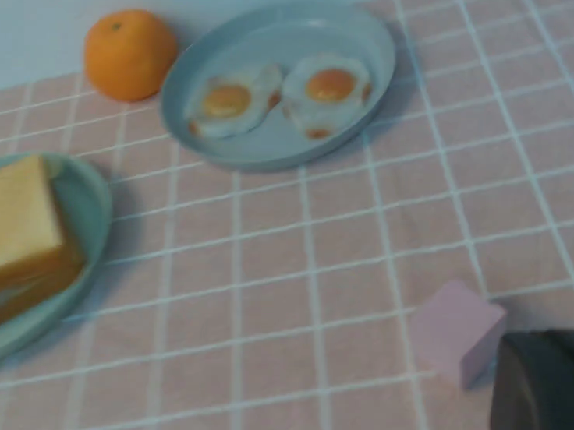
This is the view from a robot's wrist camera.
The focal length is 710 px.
What depth would a depth sensor at the camera report for the spot at <58, 126>? -> 61.1 cm
Tell me how far into the scene the spot at <223, 265> sits, measured from the camera. -> 46.4 cm
Depth reading at the spot at <452, 355>? -> 34.6 cm
What's the camera depth reading for the spot at <544, 114>? -> 49.3 cm
